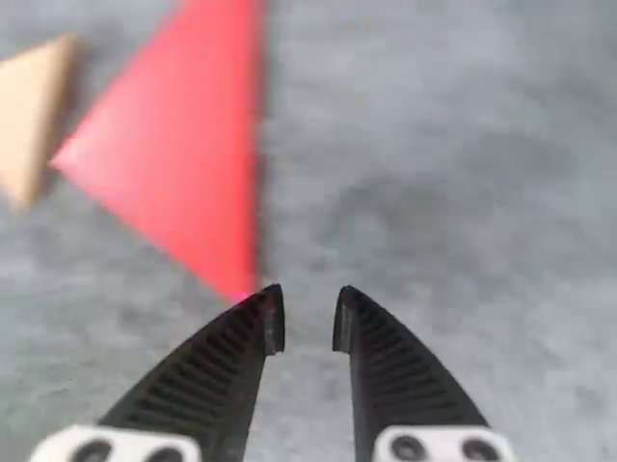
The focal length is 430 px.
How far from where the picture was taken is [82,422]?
157 millimetres

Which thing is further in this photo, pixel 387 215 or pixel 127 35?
pixel 387 215

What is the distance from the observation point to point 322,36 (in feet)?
0.36

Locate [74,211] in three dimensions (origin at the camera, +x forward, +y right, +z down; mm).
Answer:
(126, -70, -6)

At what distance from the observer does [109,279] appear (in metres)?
0.14

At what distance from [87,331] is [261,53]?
10.4 centimetres

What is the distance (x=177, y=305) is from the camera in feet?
0.46

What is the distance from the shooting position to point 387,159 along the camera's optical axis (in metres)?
0.12

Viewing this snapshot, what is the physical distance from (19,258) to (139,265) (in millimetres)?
35

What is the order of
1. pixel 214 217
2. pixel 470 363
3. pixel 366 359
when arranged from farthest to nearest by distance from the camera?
pixel 470 363
pixel 214 217
pixel 366 359

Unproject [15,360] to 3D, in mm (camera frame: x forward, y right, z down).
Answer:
(145, -101, 43)

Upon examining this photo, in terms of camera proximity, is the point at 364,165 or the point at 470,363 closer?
the point at 364,165

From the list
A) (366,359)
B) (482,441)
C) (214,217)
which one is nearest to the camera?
(482,441)

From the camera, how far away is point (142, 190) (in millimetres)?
118

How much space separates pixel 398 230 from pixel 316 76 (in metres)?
0.05

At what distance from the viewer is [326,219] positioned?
0.426 ft

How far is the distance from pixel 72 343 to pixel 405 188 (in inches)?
4.66

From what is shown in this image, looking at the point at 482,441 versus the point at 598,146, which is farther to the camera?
the point at 598,146

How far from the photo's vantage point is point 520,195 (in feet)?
0.42

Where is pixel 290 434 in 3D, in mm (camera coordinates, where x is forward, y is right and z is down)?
(165, -10, 77)

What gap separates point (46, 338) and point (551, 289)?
0.17 m

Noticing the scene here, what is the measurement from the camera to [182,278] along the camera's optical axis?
13.6cm

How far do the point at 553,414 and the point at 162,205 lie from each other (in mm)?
159
